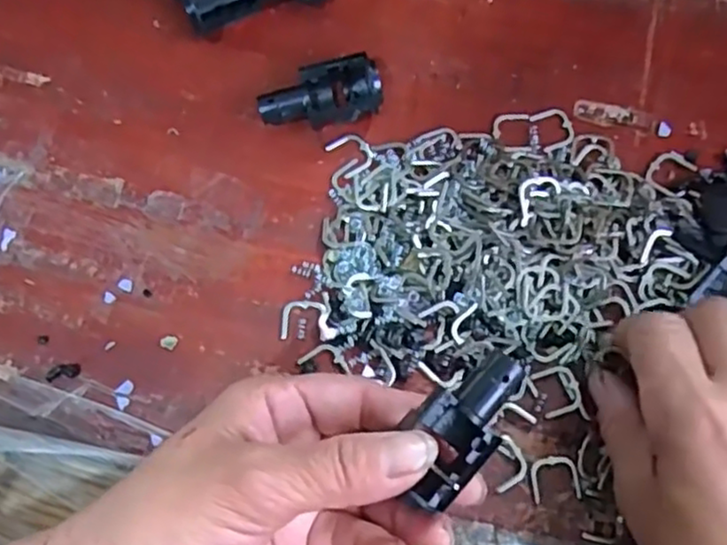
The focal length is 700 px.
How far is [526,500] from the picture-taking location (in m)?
0.27

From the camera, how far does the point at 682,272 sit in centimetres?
28.9

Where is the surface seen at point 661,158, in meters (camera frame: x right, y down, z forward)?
(0.131, -0.050, 0.310)

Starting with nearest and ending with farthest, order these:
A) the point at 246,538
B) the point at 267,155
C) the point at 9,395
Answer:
1. the point at 246,538
2. the point at 9,395
3. the point at 267,155

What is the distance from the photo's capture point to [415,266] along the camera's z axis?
11.34 inches

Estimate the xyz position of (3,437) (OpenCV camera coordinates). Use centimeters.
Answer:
(-13.6, 6.3, 26.2)

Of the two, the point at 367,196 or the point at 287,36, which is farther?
the point at 287,36

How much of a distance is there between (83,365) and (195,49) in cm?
15.6

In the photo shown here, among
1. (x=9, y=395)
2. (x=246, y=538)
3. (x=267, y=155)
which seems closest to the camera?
(x=246, y=538)

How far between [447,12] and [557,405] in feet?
0.62

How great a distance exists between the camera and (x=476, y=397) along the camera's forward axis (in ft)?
0.70

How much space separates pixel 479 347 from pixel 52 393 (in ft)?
0.57

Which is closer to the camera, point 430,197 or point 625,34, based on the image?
point 430,197

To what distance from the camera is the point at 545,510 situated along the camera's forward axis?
270 millimetres

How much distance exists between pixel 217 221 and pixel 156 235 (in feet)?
0.09

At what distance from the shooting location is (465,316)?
0.28 meters

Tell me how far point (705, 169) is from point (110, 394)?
0.27 meters

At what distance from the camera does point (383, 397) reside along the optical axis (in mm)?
228

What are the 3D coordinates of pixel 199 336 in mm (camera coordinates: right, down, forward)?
(-68, 27, 290)

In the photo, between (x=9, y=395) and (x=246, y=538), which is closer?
(x=246, y=538)

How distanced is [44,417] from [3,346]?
3.6 cm

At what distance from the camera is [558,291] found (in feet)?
0.95

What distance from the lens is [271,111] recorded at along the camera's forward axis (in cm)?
30.3
